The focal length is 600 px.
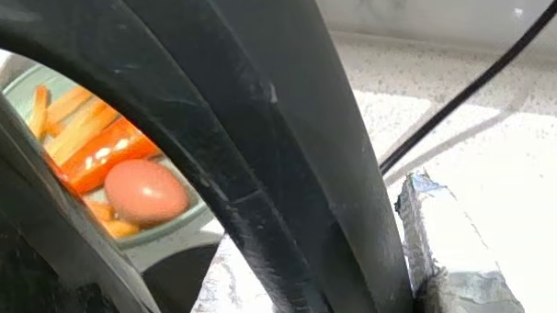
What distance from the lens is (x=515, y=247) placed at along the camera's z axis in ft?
1.307

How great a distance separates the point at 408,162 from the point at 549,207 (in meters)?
0.105

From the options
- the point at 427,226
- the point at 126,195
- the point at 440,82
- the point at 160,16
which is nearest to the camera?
the point at 160,16

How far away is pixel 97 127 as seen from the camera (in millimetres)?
442

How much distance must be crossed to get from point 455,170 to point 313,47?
0.393 metres

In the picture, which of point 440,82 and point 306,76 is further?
point 440,82

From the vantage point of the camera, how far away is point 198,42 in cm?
6.4

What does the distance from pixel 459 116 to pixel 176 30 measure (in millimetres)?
446

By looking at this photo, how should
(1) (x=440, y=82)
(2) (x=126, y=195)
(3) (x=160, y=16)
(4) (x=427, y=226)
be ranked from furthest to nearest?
(1) (x=440, y=82) > (2) (x=126, y=195) > (4) (x=427, y=226) > (3) (x=160, y=16)

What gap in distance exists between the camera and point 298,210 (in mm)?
74

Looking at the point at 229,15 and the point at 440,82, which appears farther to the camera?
the point at 440,82

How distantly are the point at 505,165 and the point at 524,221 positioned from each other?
0.170 feet

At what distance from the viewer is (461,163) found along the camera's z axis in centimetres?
45.0

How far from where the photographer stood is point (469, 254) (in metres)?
0.096

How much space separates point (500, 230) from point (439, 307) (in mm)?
349

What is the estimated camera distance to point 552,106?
46.9cm

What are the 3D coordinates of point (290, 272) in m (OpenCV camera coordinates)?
(0.002, 0.015, 0.078)

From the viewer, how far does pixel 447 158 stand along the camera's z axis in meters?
0.454

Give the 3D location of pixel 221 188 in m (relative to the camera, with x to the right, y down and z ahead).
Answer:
(-0.007, 0.004, 0.072)

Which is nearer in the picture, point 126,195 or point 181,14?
point 181,14

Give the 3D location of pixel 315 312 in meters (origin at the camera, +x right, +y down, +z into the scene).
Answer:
(0.005, 0.022, 0.081)

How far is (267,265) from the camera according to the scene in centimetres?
7.8

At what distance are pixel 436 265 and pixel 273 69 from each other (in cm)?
4.5
